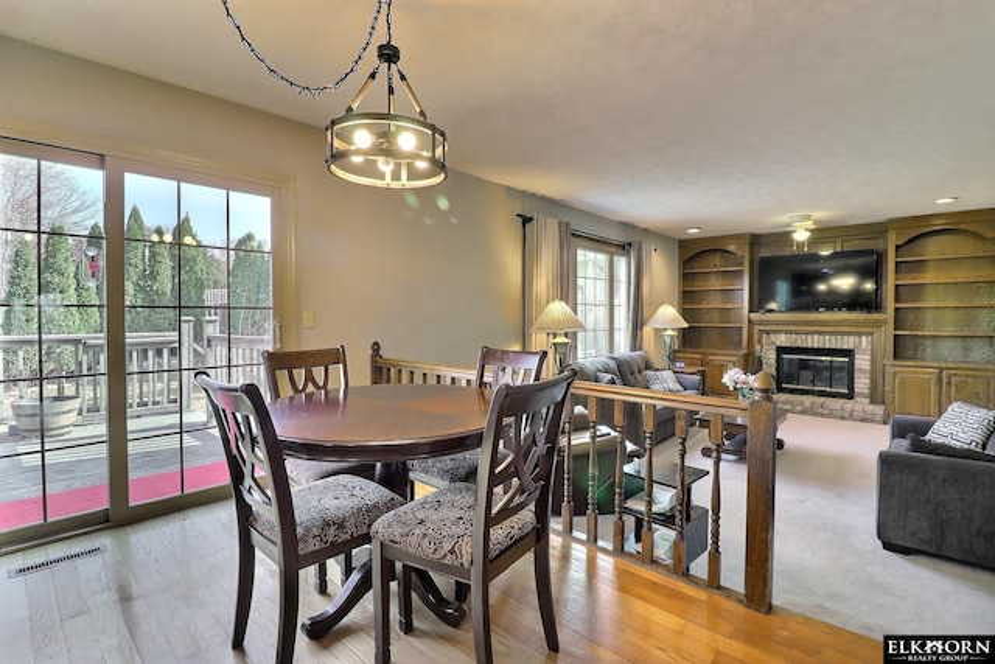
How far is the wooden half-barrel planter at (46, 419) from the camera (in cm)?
248.2
